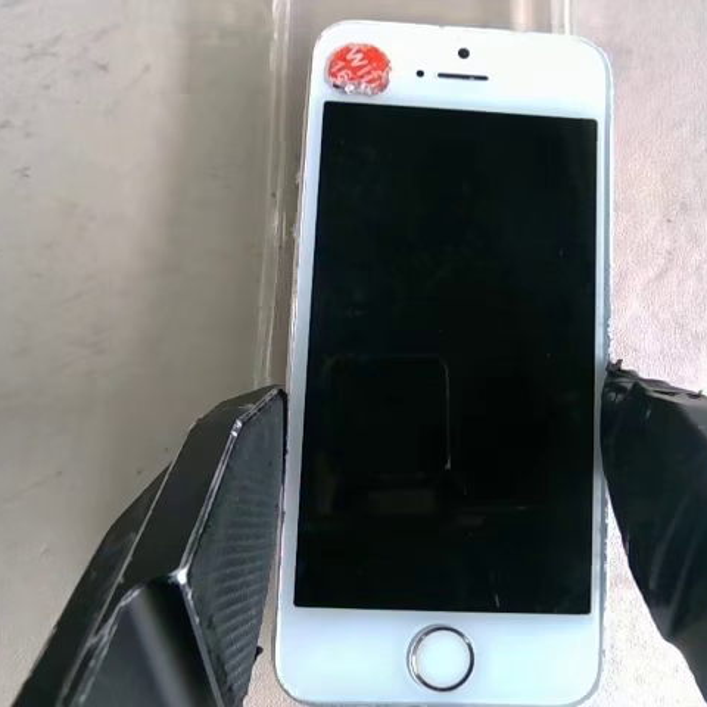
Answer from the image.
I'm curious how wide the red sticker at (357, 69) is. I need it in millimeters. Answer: 11 mm
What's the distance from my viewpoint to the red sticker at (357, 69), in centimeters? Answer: 10 cm
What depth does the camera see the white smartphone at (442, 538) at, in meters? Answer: 0.09 m
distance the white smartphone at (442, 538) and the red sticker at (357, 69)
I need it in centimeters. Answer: 8 cm
